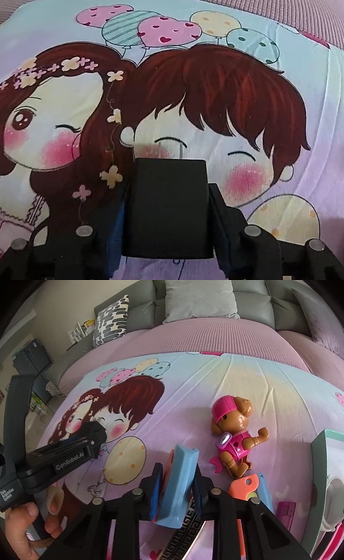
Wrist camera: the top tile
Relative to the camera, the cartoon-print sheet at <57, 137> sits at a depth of 14 centimetres.
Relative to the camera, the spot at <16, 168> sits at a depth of 12 centimetres.
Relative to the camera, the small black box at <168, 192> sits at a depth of 10 centimetres.
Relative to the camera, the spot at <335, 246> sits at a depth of 11 centimetres.
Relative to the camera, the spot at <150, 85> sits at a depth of 16 centimetres.
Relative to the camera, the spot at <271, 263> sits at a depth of 6 centimetres.
